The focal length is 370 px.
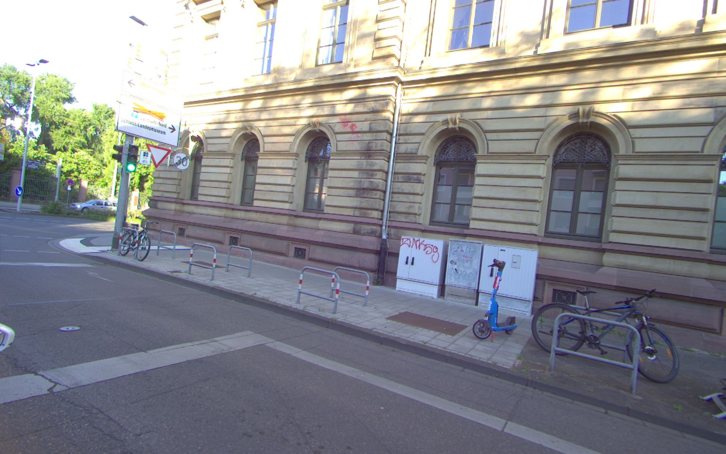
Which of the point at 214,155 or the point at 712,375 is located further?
the point at 214,155

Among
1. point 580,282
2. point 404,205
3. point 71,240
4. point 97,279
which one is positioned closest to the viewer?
point 97,279

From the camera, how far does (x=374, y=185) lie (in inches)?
413

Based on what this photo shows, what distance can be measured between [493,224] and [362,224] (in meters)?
3.56

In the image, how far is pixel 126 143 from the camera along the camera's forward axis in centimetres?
4246

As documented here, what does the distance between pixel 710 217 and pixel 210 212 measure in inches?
562

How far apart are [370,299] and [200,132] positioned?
10779 mm

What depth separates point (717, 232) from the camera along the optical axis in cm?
751

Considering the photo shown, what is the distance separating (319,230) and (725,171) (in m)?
9.82

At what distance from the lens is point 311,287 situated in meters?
8.82

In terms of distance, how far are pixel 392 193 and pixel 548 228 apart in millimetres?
4132

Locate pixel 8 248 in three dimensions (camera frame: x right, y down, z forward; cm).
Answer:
(-958, 30, 1003)

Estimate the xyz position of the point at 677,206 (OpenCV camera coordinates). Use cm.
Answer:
(616, -59, 734)

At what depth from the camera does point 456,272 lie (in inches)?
351

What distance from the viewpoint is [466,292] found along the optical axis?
347 inches

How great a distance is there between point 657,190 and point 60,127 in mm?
80685

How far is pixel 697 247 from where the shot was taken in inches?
283

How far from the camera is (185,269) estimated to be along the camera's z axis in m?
9.38

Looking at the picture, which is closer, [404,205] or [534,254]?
[534,254]

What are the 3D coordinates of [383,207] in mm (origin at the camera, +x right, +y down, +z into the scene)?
(533, -817, 10602)

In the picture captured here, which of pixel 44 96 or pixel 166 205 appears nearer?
pixel 166 205

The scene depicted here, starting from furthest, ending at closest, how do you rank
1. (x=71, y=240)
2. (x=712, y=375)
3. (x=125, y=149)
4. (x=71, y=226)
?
(x=125, y=149), (x=71, y=226), (x=71, y=240), (x=712, y=375)

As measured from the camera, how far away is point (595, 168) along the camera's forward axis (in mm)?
8618
